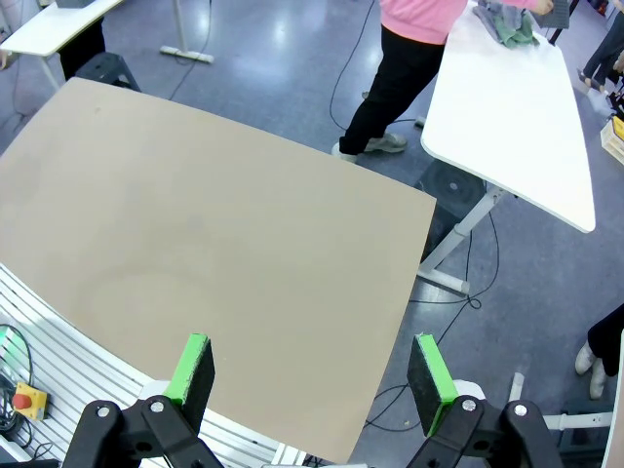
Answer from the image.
- What's the depth of pixel x=418, y=321 in this frame? In m, please.
- approx. 1.56 metres
- Give me the range from the camera to pixel x=425, y=166. In m, please.
- approx. 1.95 metres
- pixel x=144, y=268 vs pixel x=580, y=263, which is further away
- pixel x=580, y=263
- how far away is pixel x=559, y=82 from the camera in this shot
In m, please.
- approx. 1.11 metres
- Need to know the nearer one: pixel x=267, y=14 or pixel x=119, y=277.
- pixel x=119, y=277
- Say how far pixel x=559, y=82 is from pixel x=580, y=263. In m, please.
- approx. 1.22 metres
